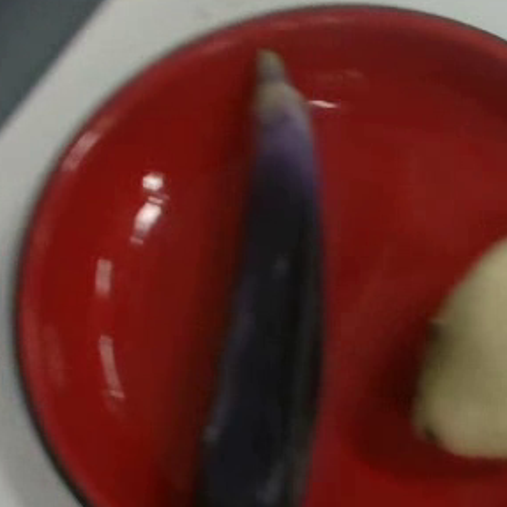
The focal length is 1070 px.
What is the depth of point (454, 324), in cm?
34.6
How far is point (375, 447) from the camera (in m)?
0.394
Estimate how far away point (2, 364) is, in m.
0.410
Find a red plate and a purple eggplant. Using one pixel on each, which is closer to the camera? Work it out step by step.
Red plate: at (458, 143), depth ≈ 43.4 cm
Purple eggplant: at (265, 400), depth ≈ 36.6 cm
Compare the depths: 36.6 < 43.4
Closer to the camera: purple eggplant
